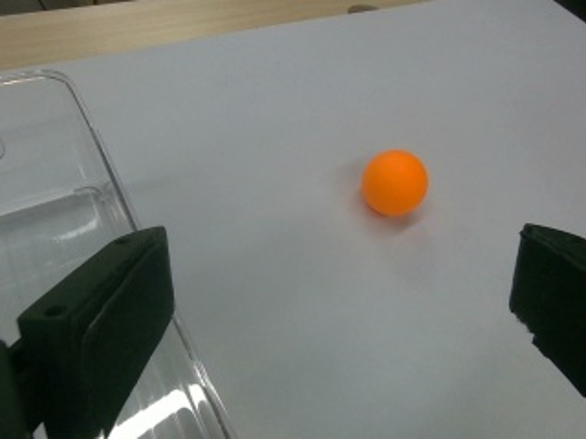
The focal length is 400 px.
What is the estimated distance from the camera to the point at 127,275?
0.247 feet

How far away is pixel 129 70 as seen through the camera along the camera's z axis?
0.950 ft

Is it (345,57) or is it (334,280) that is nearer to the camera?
(334,280)

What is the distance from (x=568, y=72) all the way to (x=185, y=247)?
0.420 m

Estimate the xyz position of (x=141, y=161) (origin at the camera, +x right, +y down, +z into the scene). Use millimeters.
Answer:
(-93, -36, 247)

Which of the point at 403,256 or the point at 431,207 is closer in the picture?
the point at 403,256

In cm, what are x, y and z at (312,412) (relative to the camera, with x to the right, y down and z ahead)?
(0.9, 8.9, 18.2)

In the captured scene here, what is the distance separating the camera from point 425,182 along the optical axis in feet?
0.770

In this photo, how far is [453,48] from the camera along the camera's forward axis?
384 millimetres

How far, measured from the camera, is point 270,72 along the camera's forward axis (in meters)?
0.316

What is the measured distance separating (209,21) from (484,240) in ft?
1.015

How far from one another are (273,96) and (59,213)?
0.544ft

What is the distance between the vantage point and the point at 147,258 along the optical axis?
8.3 cm

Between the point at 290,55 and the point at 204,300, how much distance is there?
22.5cm

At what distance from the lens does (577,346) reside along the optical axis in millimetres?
70

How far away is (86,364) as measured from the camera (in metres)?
0.063

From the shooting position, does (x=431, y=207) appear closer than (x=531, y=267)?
No

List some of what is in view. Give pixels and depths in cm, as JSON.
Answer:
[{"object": "ball", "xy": [394, 183], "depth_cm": 22.8}]
